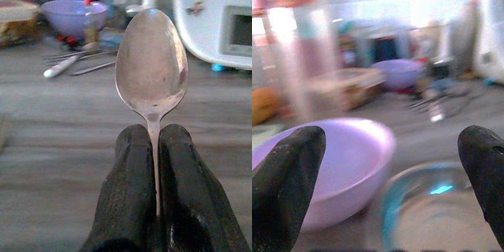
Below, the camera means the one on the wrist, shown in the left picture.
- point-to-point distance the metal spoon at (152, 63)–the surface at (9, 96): 0.207 meters
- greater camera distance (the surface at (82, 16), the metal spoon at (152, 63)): the surface at (82, 16)
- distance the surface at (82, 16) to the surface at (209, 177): 0.427 meters
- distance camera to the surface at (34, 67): 0.329 meters
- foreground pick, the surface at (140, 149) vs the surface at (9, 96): the surface at (140, 149)
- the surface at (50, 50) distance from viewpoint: 0.390 meters
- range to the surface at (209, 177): 0.064 meters
